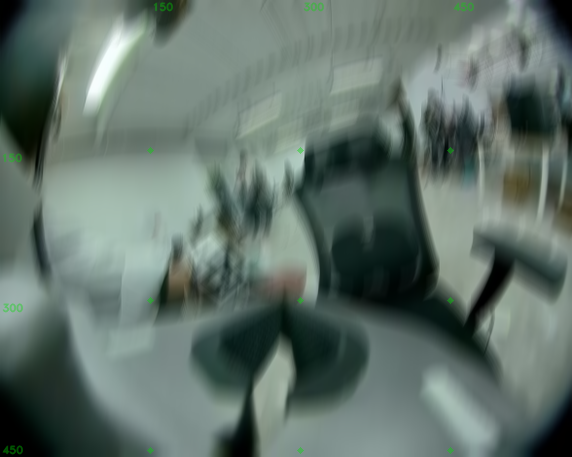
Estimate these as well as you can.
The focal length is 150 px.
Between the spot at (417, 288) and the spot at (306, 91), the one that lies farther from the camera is the spot at (306, 91).
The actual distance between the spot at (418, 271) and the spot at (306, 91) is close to 4.53 metres.
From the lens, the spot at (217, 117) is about 2.78 metres away.
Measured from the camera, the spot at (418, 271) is 0.43 metres away.
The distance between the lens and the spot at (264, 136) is 4.90 metres.
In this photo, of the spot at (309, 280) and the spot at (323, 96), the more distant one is the spot at (323, 96).
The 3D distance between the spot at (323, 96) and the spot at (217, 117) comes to 2.91 metres.
